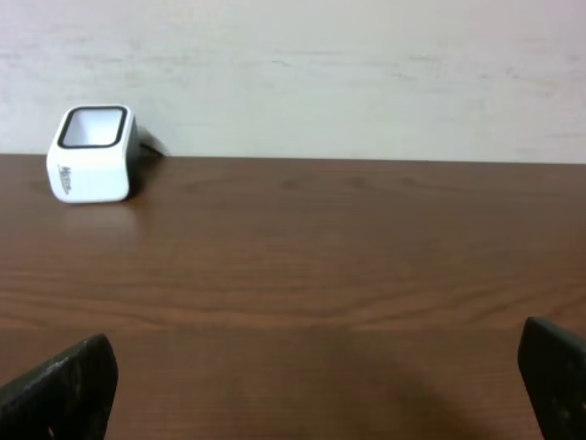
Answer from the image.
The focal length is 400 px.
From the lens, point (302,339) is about 30.5 cm away.
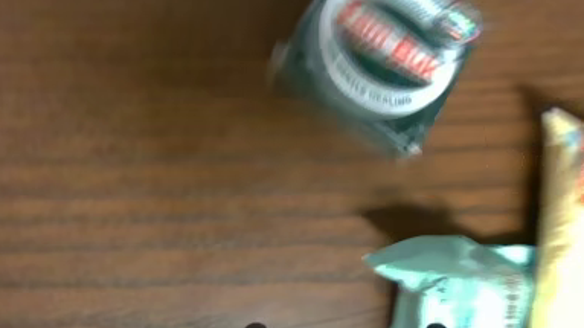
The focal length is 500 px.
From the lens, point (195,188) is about 19.8 cm away.
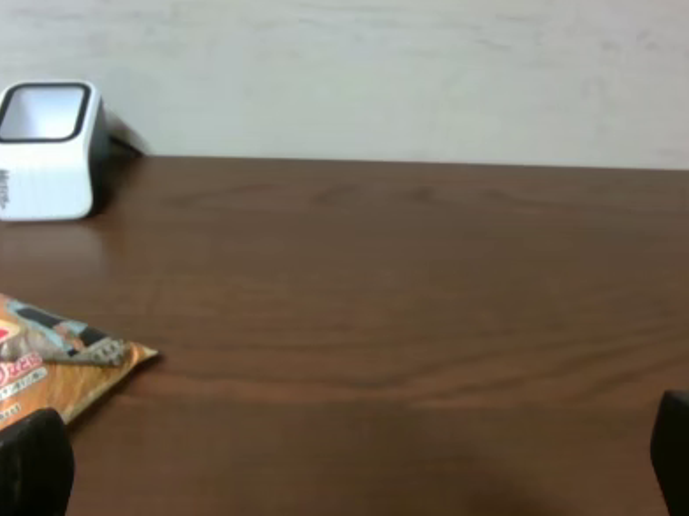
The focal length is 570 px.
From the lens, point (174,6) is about 51.9 cm away.
